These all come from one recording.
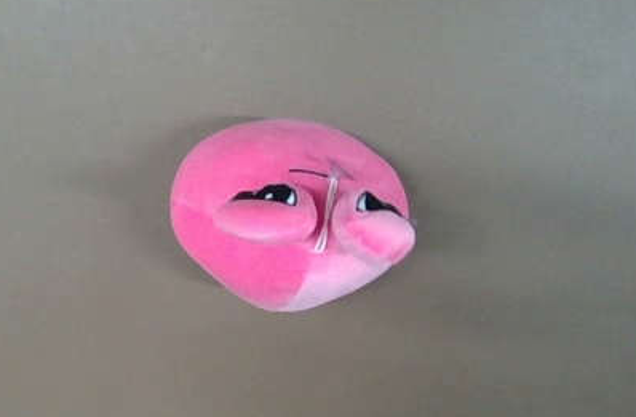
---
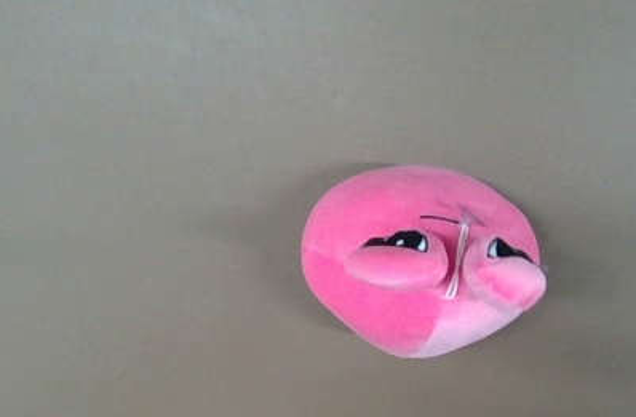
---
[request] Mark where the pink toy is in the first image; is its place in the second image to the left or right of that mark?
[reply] Right.
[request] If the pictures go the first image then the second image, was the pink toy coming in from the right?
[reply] No.
